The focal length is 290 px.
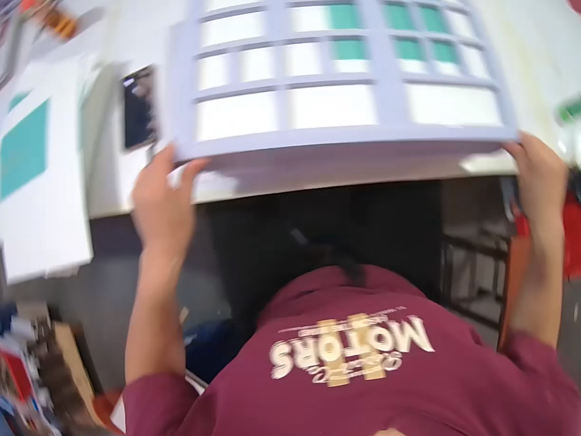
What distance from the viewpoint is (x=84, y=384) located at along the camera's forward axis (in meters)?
1.252

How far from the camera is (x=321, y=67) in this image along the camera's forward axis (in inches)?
11.94

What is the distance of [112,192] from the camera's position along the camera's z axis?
1.558ft

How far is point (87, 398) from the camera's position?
1251 mm

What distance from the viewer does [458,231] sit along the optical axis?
1.087 meters

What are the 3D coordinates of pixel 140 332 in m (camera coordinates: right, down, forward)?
(-0.183, 0.143, 0.306)

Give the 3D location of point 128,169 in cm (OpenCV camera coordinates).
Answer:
(-29.5, -8.7, 47.0)

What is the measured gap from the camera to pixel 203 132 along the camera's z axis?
1.068 ft

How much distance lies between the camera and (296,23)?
310mm

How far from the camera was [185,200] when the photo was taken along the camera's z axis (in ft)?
0.989

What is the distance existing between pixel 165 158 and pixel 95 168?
0.291 m

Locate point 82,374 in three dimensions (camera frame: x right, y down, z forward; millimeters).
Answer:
(-1256, 966, 1255)

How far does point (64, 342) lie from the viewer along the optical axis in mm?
1254

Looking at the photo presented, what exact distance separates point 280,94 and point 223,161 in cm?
16.3
